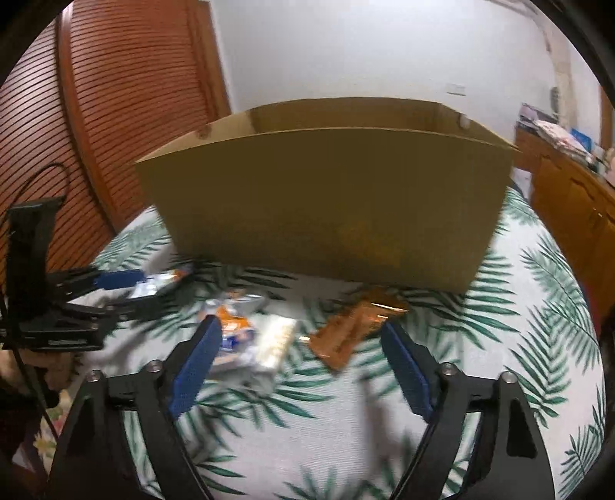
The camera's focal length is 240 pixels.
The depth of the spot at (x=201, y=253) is 24 cm.
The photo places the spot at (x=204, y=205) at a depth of 18 cm.
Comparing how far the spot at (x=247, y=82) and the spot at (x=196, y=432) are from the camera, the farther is the spot at (x=247, y=82).
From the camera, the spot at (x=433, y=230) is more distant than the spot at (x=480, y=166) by 4 cm.
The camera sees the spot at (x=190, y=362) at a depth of 8 cm.
